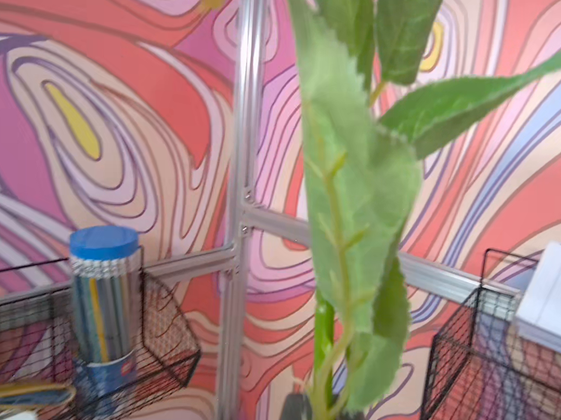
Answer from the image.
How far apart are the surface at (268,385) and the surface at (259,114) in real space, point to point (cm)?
48.9 cm

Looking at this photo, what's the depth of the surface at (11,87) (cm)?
44.9 cm

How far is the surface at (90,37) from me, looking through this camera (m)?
0.490 m

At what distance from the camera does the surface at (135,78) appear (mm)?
535 mm

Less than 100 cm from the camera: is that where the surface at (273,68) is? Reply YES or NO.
YES

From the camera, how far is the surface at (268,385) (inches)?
28.8 in

